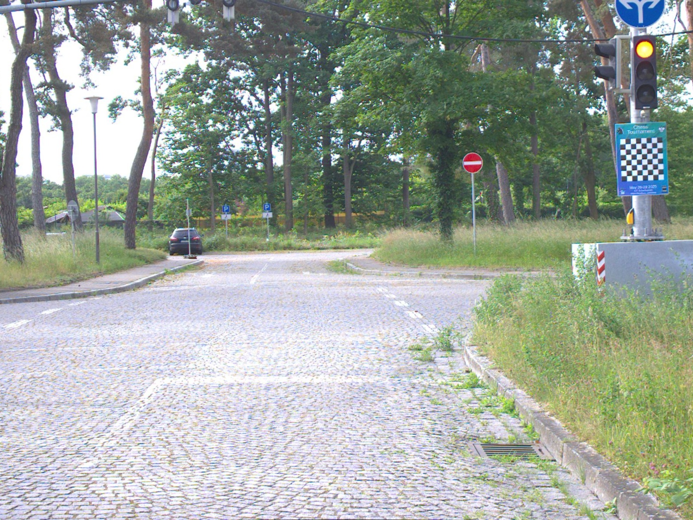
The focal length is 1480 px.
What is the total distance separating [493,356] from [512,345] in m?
0.53

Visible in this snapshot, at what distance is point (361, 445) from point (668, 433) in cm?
222

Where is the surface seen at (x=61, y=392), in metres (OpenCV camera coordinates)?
(-2.58, 1.19, 13.42)

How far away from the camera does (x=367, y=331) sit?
780 inches

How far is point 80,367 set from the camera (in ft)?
51.6

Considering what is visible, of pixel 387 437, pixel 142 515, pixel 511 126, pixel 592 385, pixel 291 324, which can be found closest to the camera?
pixel 142 515

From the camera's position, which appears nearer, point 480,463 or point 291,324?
point 480,463

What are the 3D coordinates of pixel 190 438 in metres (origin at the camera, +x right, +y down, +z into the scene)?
(-1.08, 1.23, 10.29)

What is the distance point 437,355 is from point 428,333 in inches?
126

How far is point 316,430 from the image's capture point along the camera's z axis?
10.7m

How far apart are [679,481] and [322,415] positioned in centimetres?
492

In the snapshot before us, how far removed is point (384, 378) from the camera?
562 inches

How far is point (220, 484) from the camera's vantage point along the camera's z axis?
27.8 feet

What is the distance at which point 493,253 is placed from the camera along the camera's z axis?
42918 millimetres

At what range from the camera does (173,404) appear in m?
12.2

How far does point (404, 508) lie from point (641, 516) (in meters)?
1.23

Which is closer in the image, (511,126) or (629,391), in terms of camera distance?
(629,391)

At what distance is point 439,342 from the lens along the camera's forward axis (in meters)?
18.0

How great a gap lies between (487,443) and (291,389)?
3.09 metres

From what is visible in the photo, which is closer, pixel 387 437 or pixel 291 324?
pixel 387 437

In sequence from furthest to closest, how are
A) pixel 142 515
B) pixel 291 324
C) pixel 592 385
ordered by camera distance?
pixel 291 324, pixel 592 385, pixel 142 515

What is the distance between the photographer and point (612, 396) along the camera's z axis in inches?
413

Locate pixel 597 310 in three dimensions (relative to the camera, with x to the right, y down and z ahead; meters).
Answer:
(2.27, 0.46, 13.43)
